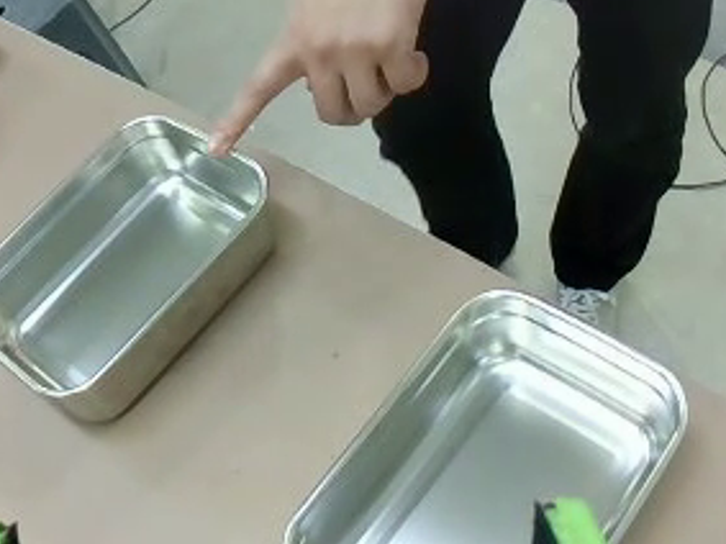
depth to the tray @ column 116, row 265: 58.6 centimeters.
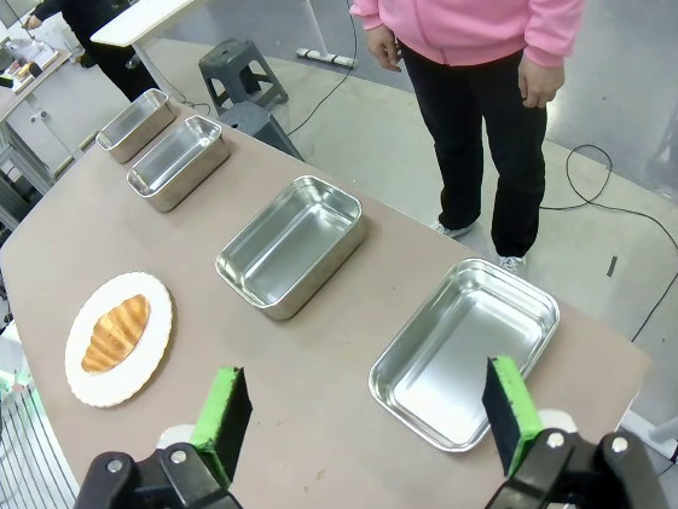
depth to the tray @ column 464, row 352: 45.3 centimeters.
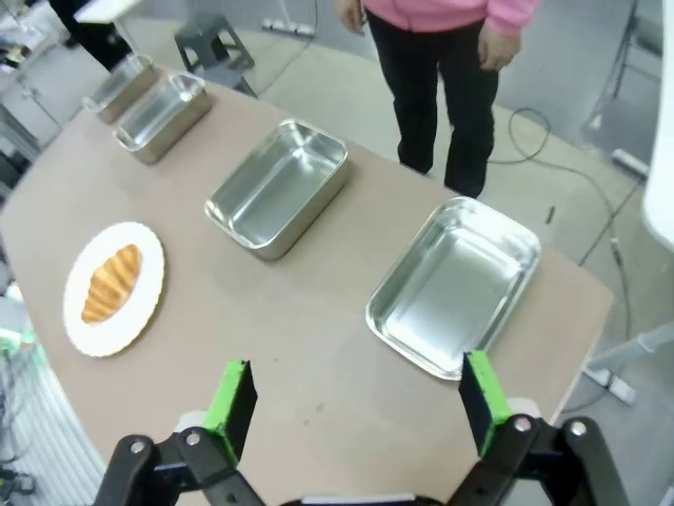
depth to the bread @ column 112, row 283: 48.9 centimeters.
